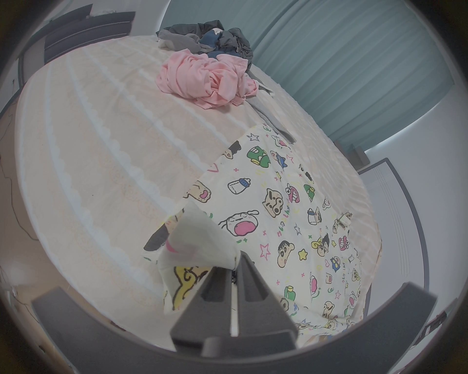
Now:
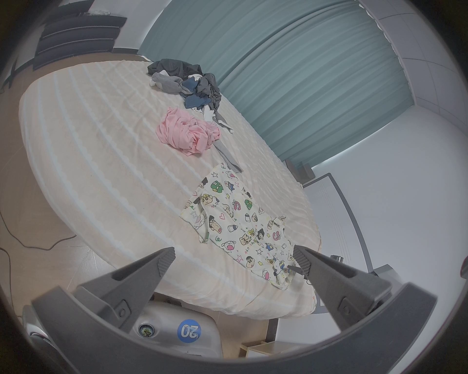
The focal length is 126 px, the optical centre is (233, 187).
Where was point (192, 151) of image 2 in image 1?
[213, 101]
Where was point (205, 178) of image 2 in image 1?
[235, 142]
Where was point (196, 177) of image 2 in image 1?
[218, 140]
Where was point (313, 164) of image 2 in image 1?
[366, 147]
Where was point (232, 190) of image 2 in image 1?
[283, 167]
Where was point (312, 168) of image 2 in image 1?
[365, 152]
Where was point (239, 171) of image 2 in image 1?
[290, 141]
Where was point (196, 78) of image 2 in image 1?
[216, 32]
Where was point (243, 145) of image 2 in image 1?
[288, 113]
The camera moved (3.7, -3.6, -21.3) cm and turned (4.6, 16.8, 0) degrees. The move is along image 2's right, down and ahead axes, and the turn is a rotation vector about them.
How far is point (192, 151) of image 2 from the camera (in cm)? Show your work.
Same point in image 1: (213, 101)
Lens distortion: too large to triangulate
Depth ≈ 44.4 cm
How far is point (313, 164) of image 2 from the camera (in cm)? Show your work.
Same point in image 1: (366, 147)
Lens distortion: too large to triangulate
Depth ≈ 176.1 cm
